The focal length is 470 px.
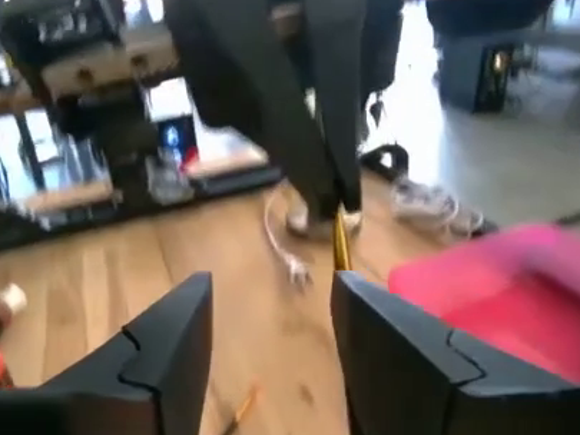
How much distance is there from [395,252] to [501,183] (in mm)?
2257

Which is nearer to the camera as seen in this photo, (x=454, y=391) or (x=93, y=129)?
(x=454, y=391)

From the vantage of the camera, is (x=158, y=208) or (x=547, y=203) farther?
(x=547, y=203)

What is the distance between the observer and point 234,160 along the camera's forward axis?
797 millimetres

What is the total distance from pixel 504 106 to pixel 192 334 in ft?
12.707

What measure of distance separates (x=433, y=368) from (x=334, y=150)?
2.16 inches

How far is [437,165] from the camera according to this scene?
111.64 inches

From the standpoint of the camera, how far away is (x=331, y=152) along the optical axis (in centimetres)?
10.8

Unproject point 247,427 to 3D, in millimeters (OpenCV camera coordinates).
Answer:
(-34, 163, 362)

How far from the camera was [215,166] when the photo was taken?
2.541ft

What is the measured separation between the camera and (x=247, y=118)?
0.500ft

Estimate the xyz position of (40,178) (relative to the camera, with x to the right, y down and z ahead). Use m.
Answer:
(-1.478, -0.234, 2.613)

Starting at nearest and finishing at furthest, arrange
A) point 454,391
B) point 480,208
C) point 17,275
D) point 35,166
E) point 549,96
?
point 454,391 < point 17,275 < point 480,208 < point 35,166 < point 549,96

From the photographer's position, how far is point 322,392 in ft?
1.280

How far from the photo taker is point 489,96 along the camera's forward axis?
136.34 inches

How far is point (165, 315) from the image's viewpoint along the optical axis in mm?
79

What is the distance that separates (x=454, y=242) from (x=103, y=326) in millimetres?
410

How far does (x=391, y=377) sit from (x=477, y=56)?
3.653 metres

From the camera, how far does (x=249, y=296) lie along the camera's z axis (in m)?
0.500

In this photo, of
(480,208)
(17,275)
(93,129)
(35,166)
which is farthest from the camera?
(35,166)

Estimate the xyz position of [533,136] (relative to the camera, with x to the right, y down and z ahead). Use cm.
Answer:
(152.1, -51.2, 311.0)

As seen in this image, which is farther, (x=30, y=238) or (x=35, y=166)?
(x=35, y=166)

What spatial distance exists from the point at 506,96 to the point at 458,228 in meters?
3.339
